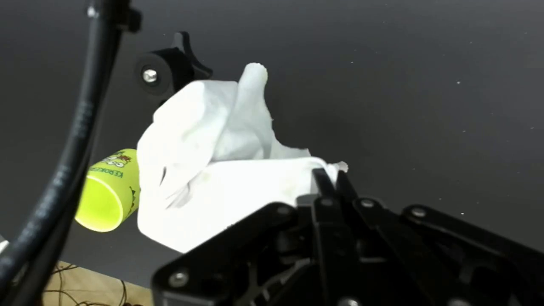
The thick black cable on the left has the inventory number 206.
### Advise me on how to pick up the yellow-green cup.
Grip it gently around its sides so that it doesn't get squashed or roll away.

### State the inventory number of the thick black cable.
206

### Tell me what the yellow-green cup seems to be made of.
The yellow-green cup seems to be made of plastic.

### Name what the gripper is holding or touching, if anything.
a white cloth

### Depth reading at the towel at (255, 183)? Round it. Write numbers in words.
Seventeen centimetres.

### Is the camera more than 43 centimetres away from pixel (156, 230)?
Nope.

